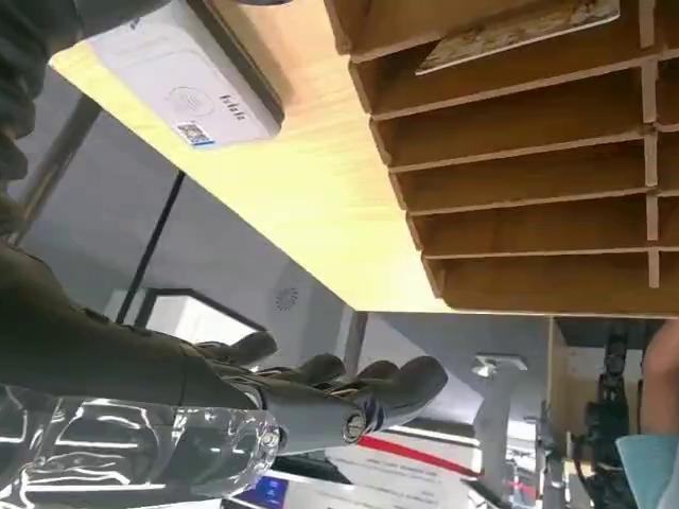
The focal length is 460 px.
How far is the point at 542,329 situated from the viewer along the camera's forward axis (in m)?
2.750

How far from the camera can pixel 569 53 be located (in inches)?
6.42

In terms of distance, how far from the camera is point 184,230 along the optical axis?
2.489m

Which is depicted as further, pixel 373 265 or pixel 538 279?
pixel 373 265

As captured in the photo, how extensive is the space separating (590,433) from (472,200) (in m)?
1.991

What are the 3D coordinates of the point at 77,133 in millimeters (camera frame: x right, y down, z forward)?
(-672, -312, 1163)

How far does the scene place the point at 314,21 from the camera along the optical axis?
0.269 metres

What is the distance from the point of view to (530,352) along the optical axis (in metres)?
3.165

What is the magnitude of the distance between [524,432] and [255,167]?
6.067m

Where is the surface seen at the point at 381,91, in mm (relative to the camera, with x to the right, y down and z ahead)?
(18, -70, 199)

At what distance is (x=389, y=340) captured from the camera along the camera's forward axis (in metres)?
3.647

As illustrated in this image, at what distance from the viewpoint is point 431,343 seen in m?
3.448

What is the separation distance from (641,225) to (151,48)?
0.276 meters

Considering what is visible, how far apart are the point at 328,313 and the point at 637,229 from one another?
1.381 meters

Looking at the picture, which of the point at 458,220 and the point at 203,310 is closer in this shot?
the point at 458,220

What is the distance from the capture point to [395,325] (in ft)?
10.639

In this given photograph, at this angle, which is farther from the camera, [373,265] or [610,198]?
[373,265]
